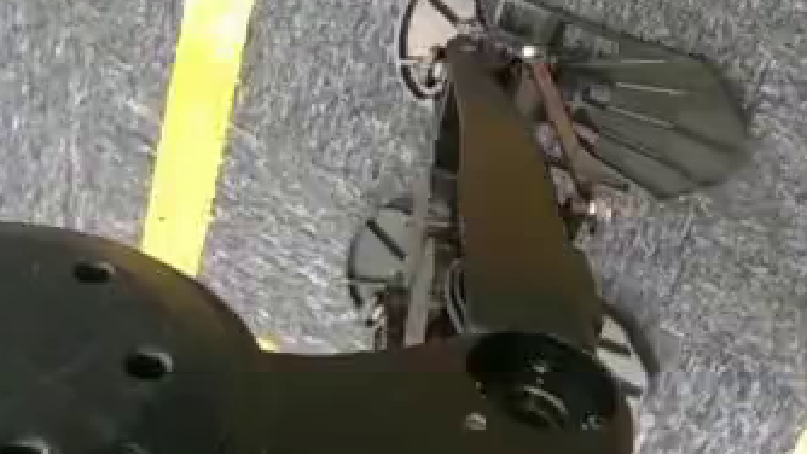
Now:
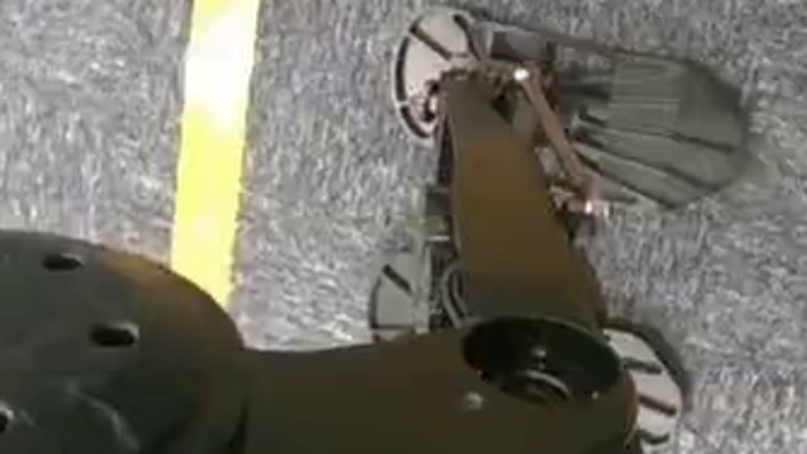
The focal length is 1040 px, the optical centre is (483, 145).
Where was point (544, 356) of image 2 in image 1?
[544, 372]
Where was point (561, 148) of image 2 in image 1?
[561, 128]
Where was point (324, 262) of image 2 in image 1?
[307, 206]
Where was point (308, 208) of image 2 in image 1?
[295, 152]
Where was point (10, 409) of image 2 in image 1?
[45, 446]
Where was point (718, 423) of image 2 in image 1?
[680, 408]
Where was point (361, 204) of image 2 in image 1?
[350, 154]
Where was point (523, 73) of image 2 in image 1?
[530, 50]
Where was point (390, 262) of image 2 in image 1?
[374, 216]
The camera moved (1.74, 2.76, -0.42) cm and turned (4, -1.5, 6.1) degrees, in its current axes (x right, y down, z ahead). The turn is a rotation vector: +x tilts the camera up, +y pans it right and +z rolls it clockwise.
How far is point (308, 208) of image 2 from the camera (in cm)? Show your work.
In image 1: (295, 152)
Lens distortion: small
Without the rotation = (295, 152) rotated by (-4, 1.5, -6.1) degrees = (328, 243)
Disparity in y = 243 - 208 = 35 px
Pixels from centre = 243 - 145 = 98 px
Depth = (focal length * move down - pixels from centre * move ahead) / disparity = (1040 * 2.76 - 98 * (-0.42)) / 35 = (2870.4 - (-41.16)) / 35 = 2911.56 / 35 = 83.2 cm
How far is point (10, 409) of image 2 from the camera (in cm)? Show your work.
In image 1: (45, 446)
Lens distortion: small
Without the rotation = (45, 446) rotated by (-4, 1.5, -6.1) degrees = (105, 567)
Disparity in y = 567 - 409 = 158 px
Pixels from centre = 567 - 145 = 422 px
Depth = (focal length * move down - pixels from centre * move ahead) / disparity = (1040 * 2.76 - 422 * (-0.42)) / 158 = (2870.4 - (-177.24)) / 158 = 3047.64 / 158 = 19.3 cm
